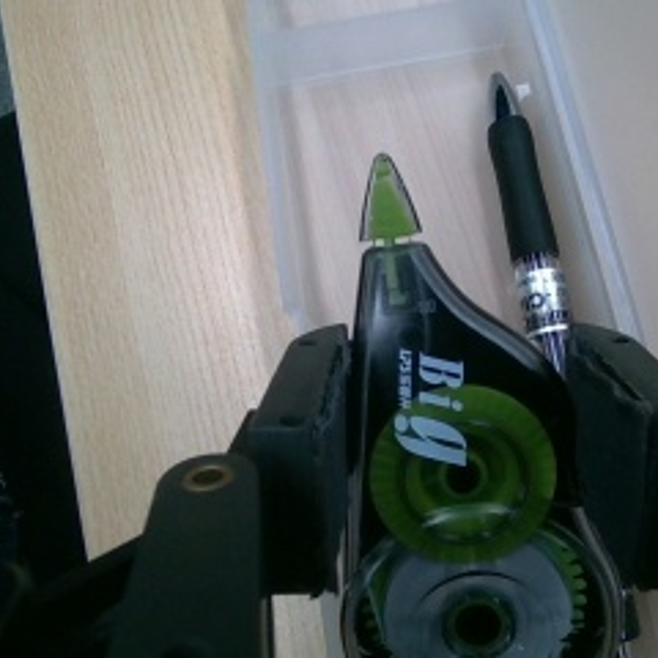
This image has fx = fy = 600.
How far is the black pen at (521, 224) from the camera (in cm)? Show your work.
Real span ≈ 1.1 cm
Edges: (505, 228), (548, 219)
Span in the image = √((548 − 505)² + (228 − 219)²) = 44 px
Distance = focal length × real span ÷ span in the image = 600 × 1.1 ÷ 44 = 15.0 cm
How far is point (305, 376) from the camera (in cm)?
8.4
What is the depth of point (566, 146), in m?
0.163
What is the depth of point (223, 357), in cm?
15.0
